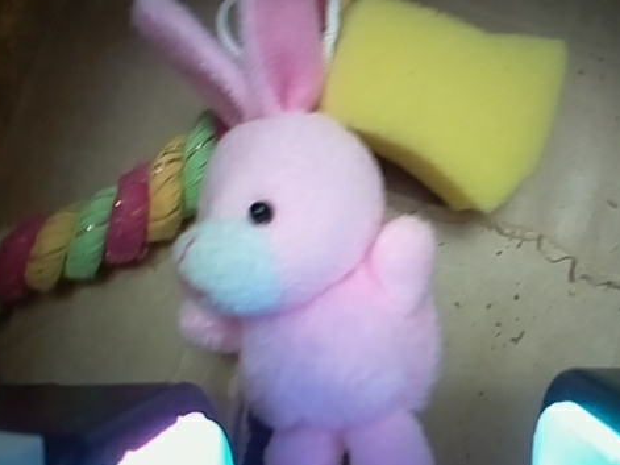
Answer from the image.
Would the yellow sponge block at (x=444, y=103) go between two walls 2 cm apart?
Nope
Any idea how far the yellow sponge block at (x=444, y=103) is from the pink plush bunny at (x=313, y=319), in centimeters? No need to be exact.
5
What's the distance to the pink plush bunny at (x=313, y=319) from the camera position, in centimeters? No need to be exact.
8
